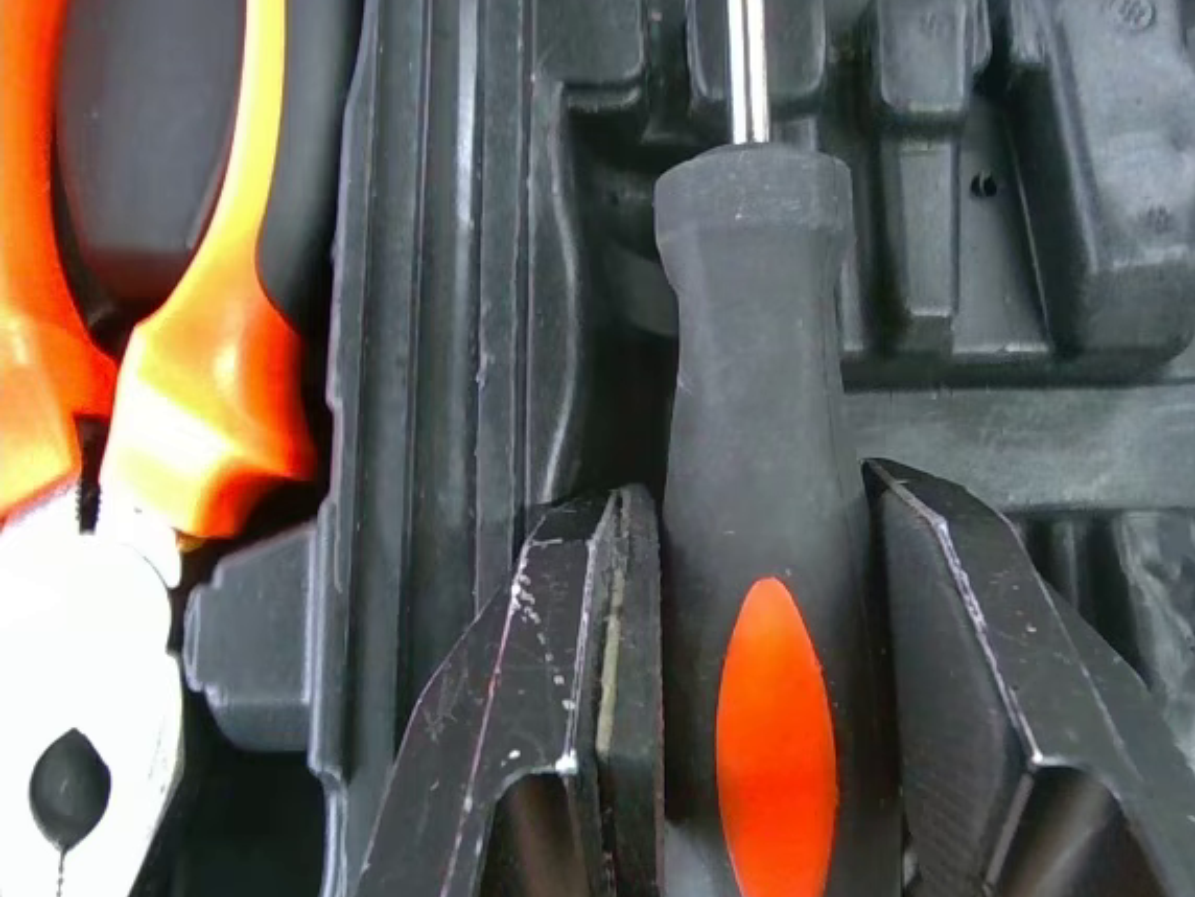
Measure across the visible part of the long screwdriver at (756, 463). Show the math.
True span ≈ 2.0 cm
Endpoints: (668, 465), (856, 461)
Span in the image = √((856 − 668)² + (465 − 461)²) = 188 px
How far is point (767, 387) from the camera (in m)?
0.086
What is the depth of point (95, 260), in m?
0.103
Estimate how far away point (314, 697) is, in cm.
8.8
